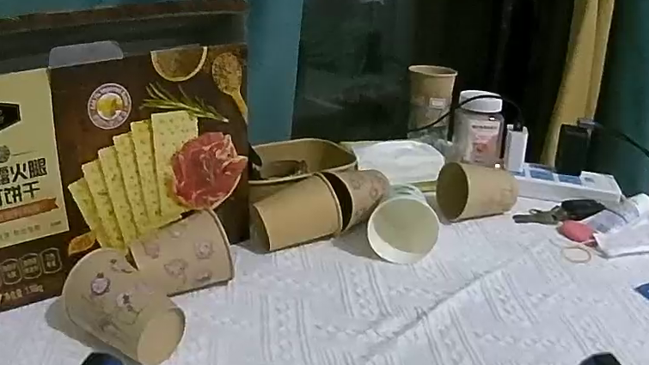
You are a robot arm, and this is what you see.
Which of the image's two halves, right or left, should you print if you want the part of the cracker box at (80, 159) in the print?
left
Should someone behind the camera, looking the same way, grab the cracker box at (80, 159) with their left or right hand to avoid reaching across their body?
left
To set a block down between the white cup at (403, 222) and the plain brown cup at (294, 210) in the image, which side of the plain brown cup at (294, 210) should it go on, right or left?
right
Imagine showing someone this image flipped left-to-right; which object would they see farther left, the plain brown cup at (294, 210) or the printed brown cup at (122, 319)?
the plain brown cup
For a loop over y counting down from height-1 in top-left-origin pixel coordinates, which is reached first, the plain brown cup at (294, 210) or the printed brown cup at (122, 319)?
the printed brown cup
Suppose the white cup at (403, 222) and the printed brown cup at (122, 319) were shifted, keeping their distances from the camera, so it looked straight through both. Which would be in front, the white cup at (403, 222) or the printed brown cup at (122, 319)?
the printed brown cup
